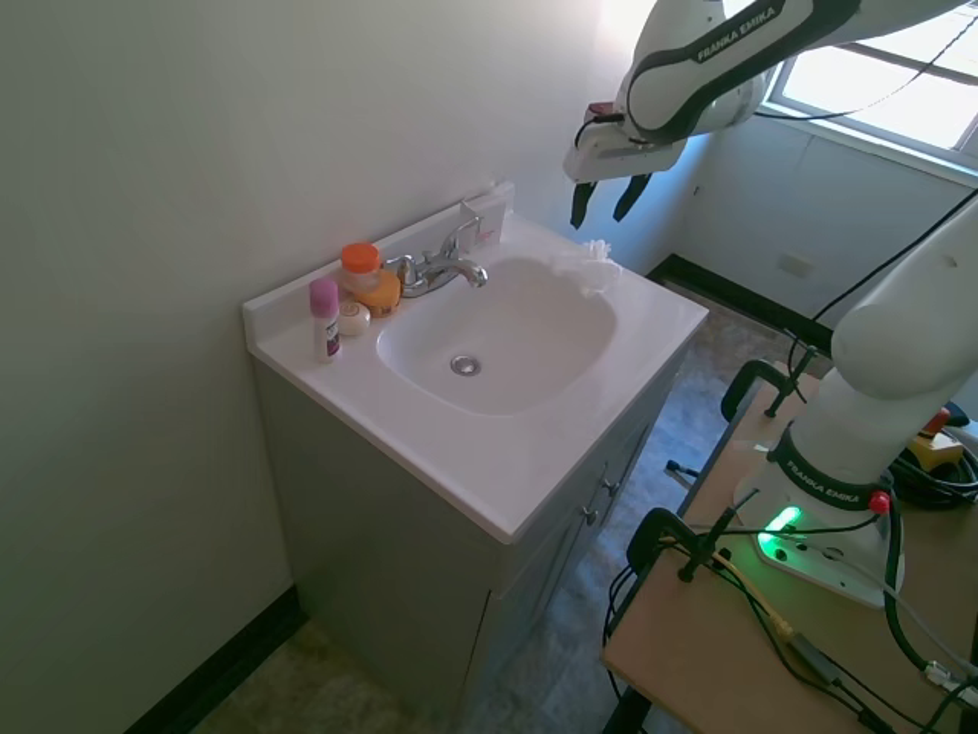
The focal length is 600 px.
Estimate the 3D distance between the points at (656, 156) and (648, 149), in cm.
2.4
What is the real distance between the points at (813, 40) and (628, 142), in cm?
30.1
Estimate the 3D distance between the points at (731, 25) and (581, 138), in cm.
24.7
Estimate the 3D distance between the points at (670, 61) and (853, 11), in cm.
17.5
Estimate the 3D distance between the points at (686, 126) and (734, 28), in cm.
10.3
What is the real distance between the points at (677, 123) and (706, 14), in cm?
15.2
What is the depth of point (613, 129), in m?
0.835
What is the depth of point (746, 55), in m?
0.605
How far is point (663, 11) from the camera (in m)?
0.726
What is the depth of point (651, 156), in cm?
89.8
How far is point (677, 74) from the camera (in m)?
0.655
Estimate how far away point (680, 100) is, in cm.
66.1
